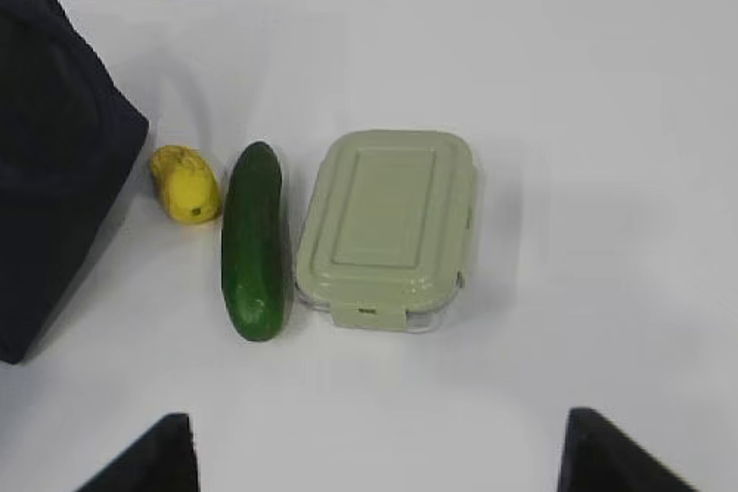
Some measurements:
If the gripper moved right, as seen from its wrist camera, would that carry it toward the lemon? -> no
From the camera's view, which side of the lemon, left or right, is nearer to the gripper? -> right
